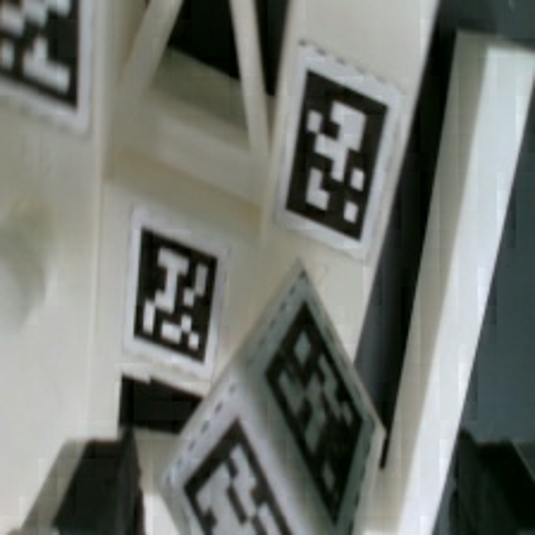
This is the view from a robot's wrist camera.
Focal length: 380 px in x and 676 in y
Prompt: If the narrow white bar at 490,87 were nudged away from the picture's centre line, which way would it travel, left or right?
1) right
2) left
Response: 1) right

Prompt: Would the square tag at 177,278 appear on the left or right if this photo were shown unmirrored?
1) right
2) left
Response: 2) left

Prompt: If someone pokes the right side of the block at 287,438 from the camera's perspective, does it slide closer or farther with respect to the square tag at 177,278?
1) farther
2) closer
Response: 2) closer

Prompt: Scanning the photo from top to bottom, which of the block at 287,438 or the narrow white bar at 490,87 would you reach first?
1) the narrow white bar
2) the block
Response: 1) the narrow white bar

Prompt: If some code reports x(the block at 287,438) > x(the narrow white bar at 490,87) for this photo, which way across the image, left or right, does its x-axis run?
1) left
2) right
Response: 1) left

